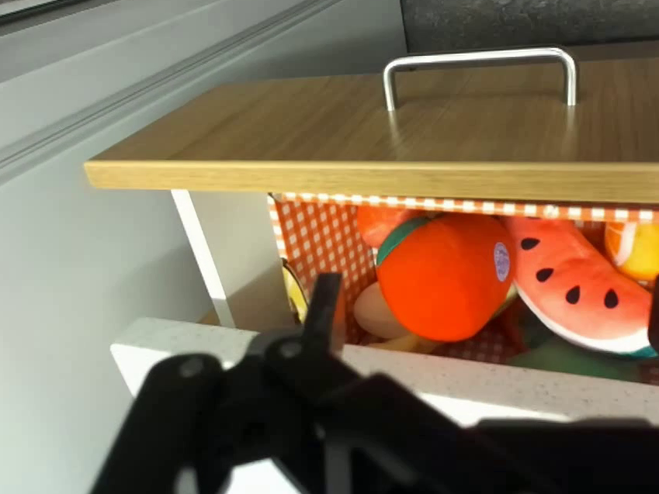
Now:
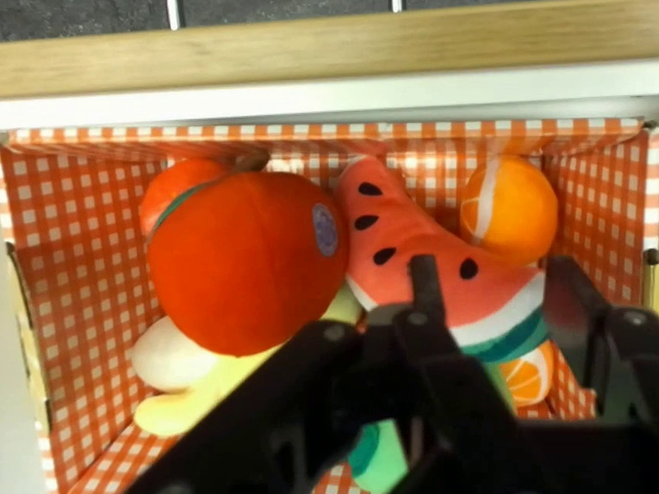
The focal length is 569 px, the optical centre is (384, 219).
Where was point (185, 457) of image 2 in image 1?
on the gripper
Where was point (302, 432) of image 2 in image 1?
on the gripper
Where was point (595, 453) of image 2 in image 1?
on the gripper
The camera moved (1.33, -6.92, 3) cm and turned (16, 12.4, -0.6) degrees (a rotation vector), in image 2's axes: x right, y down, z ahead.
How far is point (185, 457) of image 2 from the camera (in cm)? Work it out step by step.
Same point in image 1: it moves with the camera, so can't triangulate
Depth ≈ 8.7 cm
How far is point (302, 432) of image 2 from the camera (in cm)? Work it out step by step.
Same point in image 1: it moves with the camera, so can't triangulate
Depth ≈ 10.4 cm
